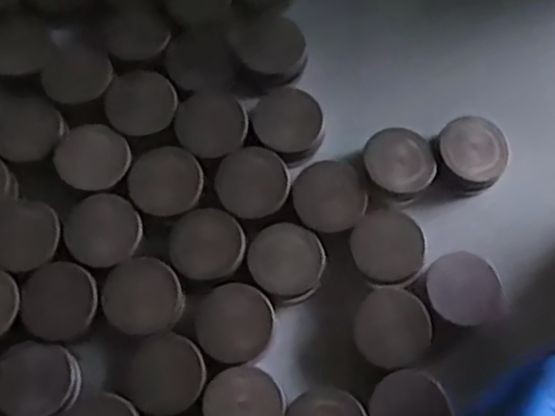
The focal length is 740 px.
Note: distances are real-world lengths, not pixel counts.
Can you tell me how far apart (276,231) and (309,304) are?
0.035 meters

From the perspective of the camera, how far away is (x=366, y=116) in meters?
0.348

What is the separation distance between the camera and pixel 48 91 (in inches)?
13.59

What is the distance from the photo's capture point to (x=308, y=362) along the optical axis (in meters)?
0.313

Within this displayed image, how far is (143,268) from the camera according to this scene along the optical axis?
1.034 feet

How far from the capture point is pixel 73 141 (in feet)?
1.101

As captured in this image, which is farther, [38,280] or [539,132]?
[539,132]

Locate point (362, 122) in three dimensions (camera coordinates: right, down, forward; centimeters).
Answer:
(4.0, -4.0, 34.6)

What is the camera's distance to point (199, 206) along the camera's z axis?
1.062 ft

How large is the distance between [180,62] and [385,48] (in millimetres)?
101

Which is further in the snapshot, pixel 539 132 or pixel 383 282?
pixel 539 132

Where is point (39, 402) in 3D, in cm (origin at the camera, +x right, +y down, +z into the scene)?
(-9.5, 7.8, 29.8)

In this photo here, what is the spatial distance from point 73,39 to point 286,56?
10.2cm

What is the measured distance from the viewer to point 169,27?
0.359 meters

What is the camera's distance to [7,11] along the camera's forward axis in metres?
0.361

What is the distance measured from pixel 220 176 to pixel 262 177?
0.019m

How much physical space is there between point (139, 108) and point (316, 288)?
0.379 ft

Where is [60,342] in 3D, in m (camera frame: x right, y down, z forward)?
(-0.090, 0.056, 0.309)

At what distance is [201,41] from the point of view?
355mm

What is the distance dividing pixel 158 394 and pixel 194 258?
0.058m
